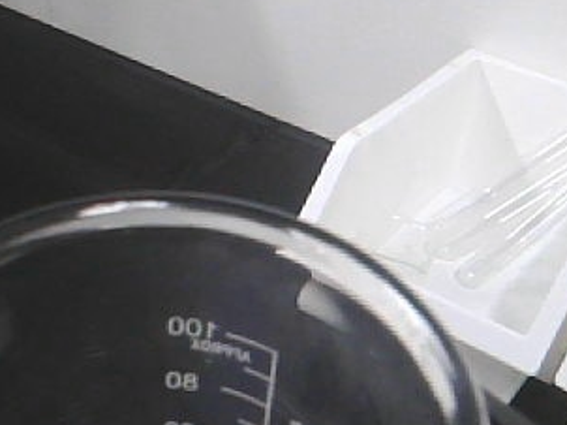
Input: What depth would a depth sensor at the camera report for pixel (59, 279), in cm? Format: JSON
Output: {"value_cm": 11.2}
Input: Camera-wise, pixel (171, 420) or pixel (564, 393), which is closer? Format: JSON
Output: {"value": "pixel (171, 420)"}
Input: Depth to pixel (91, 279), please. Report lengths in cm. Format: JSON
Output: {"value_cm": 11.4}
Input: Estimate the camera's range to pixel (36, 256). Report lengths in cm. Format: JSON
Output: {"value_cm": 10.8}
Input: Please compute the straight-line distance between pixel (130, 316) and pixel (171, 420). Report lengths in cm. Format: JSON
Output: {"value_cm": 1.5}
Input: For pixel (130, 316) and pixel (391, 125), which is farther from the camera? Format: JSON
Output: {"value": "pixel (391, 125)"}
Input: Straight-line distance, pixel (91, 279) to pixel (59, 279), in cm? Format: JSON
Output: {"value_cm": 0.4}
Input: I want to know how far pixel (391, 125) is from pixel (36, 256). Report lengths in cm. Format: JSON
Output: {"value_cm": 52.1}
